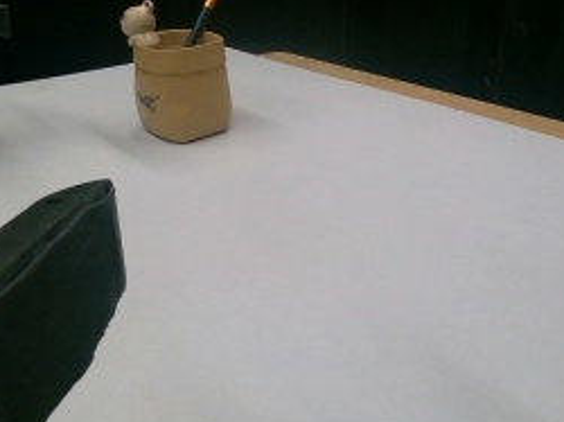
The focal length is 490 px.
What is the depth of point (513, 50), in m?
1.586
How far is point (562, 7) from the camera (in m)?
1.936
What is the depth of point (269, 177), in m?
0.344
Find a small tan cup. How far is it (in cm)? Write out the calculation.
Location: (183, 102)
Edge pixels: (135, 88), (225, 83)
Size in the image = √((225 − 135)² + (88 − 83)²) = 90 px
Real size ≈ 7.2 cm
Depth = focal length × real size ÷ size in the image = 490 × 7.2 ÷ 90 = 39.2 cm
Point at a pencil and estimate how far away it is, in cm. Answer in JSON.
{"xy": [201, 21], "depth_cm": 41.3}
